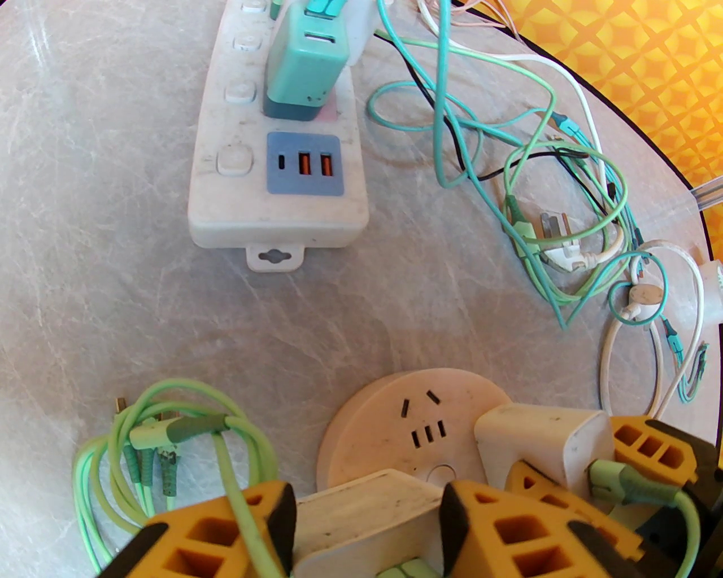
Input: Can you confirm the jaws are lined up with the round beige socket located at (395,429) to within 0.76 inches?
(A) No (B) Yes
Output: (A)
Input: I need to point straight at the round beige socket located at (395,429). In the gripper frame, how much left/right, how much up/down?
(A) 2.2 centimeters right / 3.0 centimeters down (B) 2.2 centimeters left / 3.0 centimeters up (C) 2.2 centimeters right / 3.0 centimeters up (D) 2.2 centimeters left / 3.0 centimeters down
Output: (A)
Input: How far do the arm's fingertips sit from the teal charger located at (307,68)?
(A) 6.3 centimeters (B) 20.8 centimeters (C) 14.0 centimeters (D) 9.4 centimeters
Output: (C)
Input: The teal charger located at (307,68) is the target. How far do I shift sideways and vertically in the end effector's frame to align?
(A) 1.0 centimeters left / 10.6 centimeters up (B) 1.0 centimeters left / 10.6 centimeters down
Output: (A)
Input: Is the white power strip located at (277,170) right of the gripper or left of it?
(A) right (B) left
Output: (B)
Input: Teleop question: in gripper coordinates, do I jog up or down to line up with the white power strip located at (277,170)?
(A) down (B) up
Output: (B)
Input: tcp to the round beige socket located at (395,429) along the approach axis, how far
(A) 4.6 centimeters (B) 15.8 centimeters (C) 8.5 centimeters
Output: (A)
